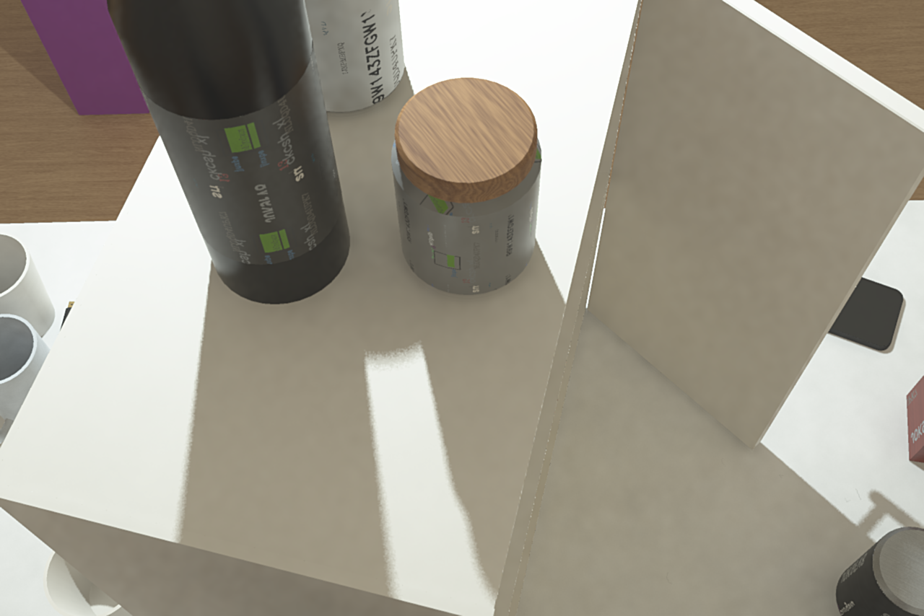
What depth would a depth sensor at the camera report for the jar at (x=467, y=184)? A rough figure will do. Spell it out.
forty-seven centimetres
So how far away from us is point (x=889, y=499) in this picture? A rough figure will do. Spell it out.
ninety-eight centimetres
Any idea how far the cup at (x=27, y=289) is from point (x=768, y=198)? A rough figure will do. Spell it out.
seventy-one centimetres
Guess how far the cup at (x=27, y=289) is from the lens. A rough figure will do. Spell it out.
one hundred one centimetres
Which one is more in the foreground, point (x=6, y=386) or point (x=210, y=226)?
point (x=210, y=226)
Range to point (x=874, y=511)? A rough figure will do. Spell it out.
ninety-eight centimetres
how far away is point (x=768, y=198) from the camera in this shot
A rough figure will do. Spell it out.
seventy-five centimetres
